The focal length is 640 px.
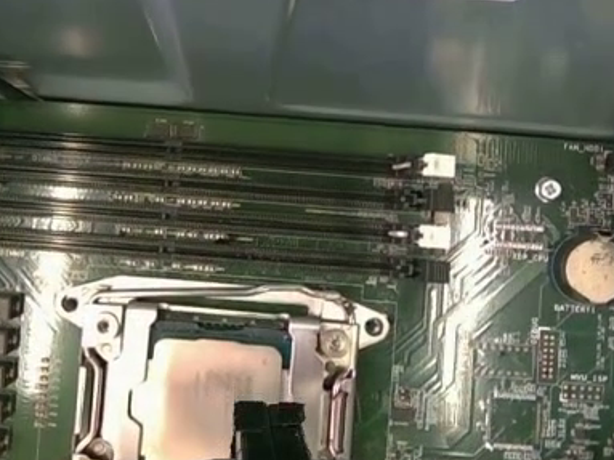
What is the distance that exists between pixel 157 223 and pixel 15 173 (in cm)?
4.7

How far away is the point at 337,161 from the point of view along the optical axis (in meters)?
0.199

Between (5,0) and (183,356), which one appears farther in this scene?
(183,356)

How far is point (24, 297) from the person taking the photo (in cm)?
18.9

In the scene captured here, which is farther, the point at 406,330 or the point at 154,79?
the point at 406,330

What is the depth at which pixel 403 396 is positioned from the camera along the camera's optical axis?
0.204 meters

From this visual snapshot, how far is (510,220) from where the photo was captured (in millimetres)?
208

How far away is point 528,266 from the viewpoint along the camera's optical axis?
8.21 inches

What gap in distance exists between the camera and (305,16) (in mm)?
113

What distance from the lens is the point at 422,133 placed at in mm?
203

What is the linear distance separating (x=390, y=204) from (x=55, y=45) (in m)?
0.108

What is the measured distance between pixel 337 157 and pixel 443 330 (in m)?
0.063

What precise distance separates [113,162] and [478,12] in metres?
0.123

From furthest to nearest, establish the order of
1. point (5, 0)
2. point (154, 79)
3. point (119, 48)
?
point (154, 79), point (119, 48), point (5, 0)

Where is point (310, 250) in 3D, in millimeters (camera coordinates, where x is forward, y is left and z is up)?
(199, -1, -6)

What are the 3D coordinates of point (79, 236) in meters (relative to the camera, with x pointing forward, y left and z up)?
(0.191, 0.070, -0.002)

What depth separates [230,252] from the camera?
0.196 meters
